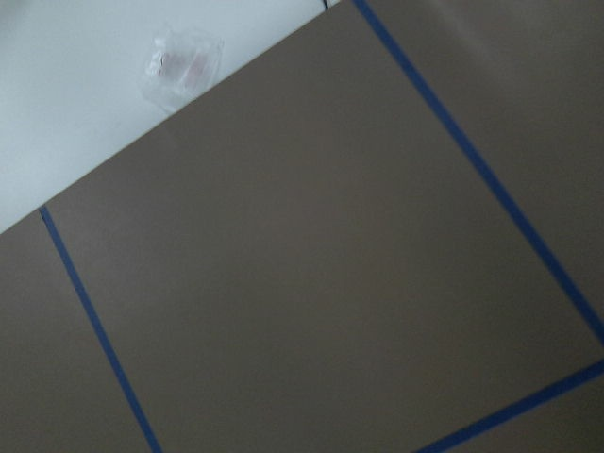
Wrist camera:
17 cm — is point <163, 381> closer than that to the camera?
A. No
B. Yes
A
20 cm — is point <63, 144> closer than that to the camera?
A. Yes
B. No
B
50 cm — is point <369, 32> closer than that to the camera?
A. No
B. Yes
B
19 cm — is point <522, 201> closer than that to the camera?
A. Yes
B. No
B
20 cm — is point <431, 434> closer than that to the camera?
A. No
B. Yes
A
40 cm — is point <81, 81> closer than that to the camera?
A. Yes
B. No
B
